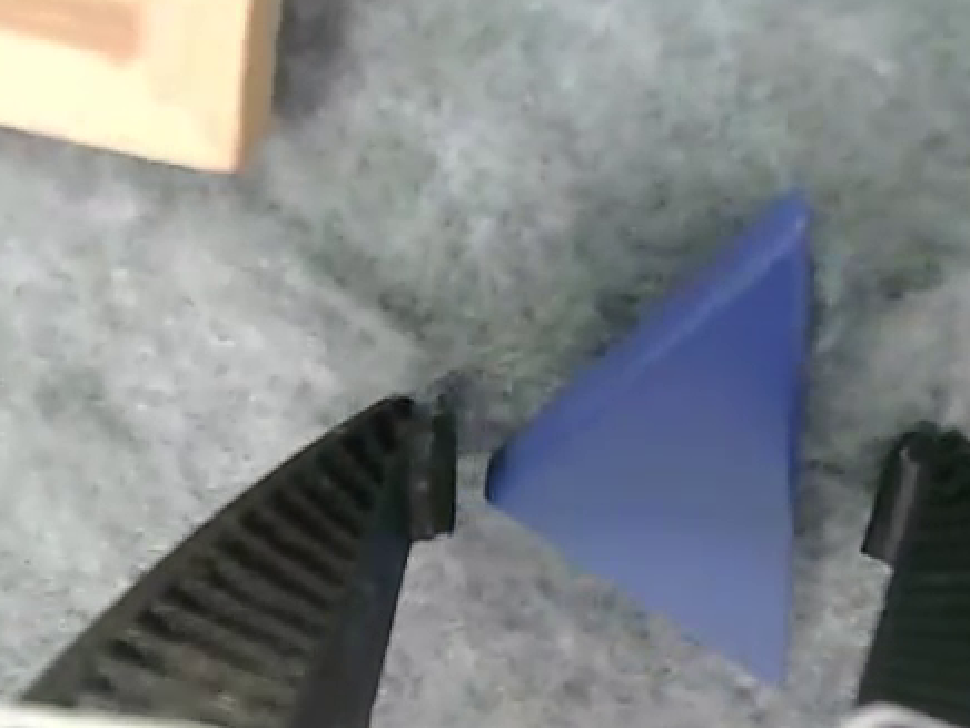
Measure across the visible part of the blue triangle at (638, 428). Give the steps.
Actual span ~ 3.0 cm
Edge pixels: (534, 422), (798, 439)
Span in the image = sqrt((798 - 534)**2 + (439 - 422)**2) = 265 px
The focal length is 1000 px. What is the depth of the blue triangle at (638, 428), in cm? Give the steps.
Depth = focal length * actual span / span in the image = 1000 * 3.0 / 265 = 11.3 cm
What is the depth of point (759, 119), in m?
0.101
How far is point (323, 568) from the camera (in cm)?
9.4
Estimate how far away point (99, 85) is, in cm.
9.4
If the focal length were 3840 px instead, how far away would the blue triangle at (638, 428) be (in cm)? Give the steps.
Depth = focal length * actual span / span in the image = 3840 * 3.0 / 265 = 43.5 cm
